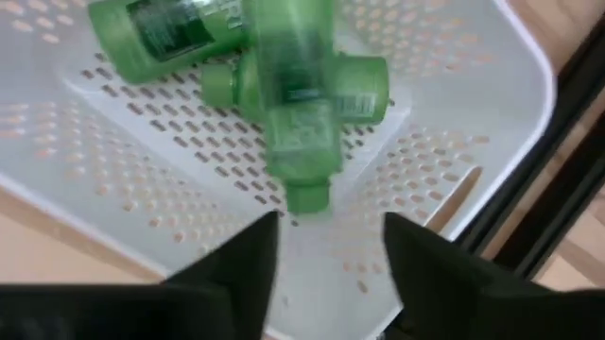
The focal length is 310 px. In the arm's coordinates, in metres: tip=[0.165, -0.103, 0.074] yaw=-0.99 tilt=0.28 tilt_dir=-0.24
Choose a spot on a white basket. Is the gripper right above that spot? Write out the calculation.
White basket: pixel (137, 163)
Where the gripper would land: (301, 191)
Gap right in the image ≈ -0.079 m
Gap up in the image ≈ 0.016 m
Image right, in the arm's axes = (cos(yaw), sin(yaw)) = (cos(-0.99), sin(-0.99)) = (0.549, -0.836)
Image up, in the arm's axes = (-sin(yaw), cos(yaw)) = (0.836, 0.549)
Move = gap right * image right + gap up * image up = -0.079 * (0.549, -0.836) + 0.016 * (0.836, 0.549) = (-0.030, 0.075) m
Target = tip + move = (0.165, -0.103) + (-0.030, 0.075) = (0.135, -0.028) m
Distance to move = sqrt((-0.030)^2 + 0.075^2) = 0.081 m
Lined up (within 0.02 m)? 0.081 >= 0.02, so no
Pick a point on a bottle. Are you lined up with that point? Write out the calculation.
Bottle: pixel (158, 34)
Where the gripper would land: (301, 191)
Gap right in the image ≈ -0.065 m
Gap up in the image ≈ 0.074 m
Image right, in the arm's axes = (cos(yaw), sin(yaw)) = (cos(-0.99), sin(-0.99)) = (0.549, -0.836)
Image up, in the arm's axes = (-sin(yaw), cos(yaw)) = (0.836, 0.549)
Move = gap right * image right + gap up * image up = -0.065 * (0.549, -0.836) + 0.074 * (0.836, 0.549) = (0.026, 0.095) m
Target = tip + move = (0.165, -0.103) + (0.026, 0.095) = (0.191, -0.008) m
Distance to move = sqrt(0.026^2 + 0.095^2) = 0.098 m
Lined up (within 0.02 m)? 0.098 >= 0.02, so no
